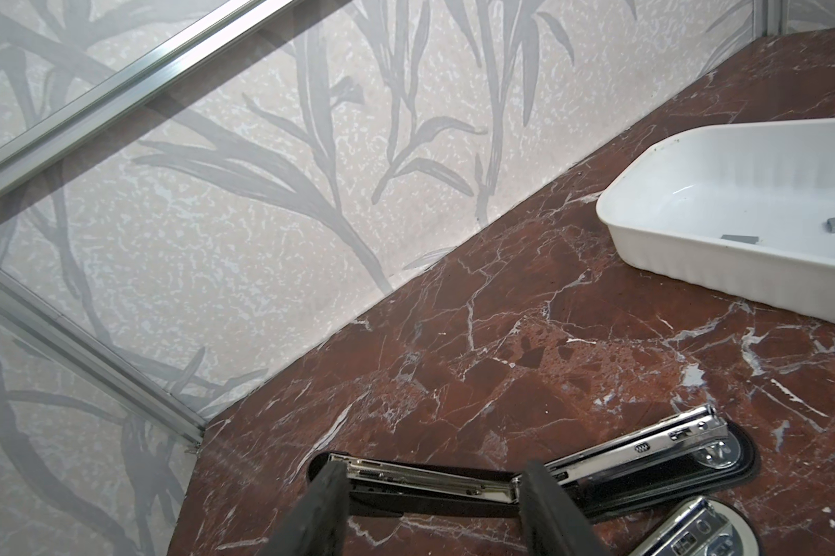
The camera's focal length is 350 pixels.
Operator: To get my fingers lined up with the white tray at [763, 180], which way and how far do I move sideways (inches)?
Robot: Estimate: 13.3 in to the right.
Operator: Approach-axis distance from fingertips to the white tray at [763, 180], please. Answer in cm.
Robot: 29.2 cm in the pointing direction.
